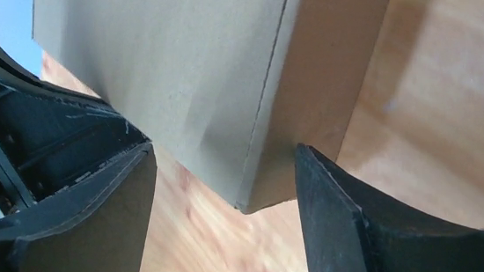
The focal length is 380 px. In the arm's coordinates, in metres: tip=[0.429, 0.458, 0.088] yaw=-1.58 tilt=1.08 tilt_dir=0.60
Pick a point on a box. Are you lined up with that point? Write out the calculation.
Box: pixel (210, 1)
Spot straight below the gripper: (215, 153)
Gap right in the picture ≈ 0.002 m
Gap up in the picture ≈ 0.059 m
Picture right, in the arm's axes = (cos(yaw), sin(yaw)) = (cos(-1.58), sin(-1.58)) = (-0.009, -1.000)
Picture up, in the arm's axes = (-sin(yaw), cos(yaw)) = (1.000, -0.009)
Move = gap right × picture right + gap up × picture up = 0.002 × (-0.009, -1.000) + 0.059 × (1.000, -0.009) = (0.059, -0.003) m
Target = tip + move = (0.429, 0.458) + (0.059, -0.003) = (0.488, 0.455) m
Length of the move = √(0.059² + (-0.003)²) = 0.059 m
Lined up (within 0.02 m)? 0.059 ≥ 0.02, so no
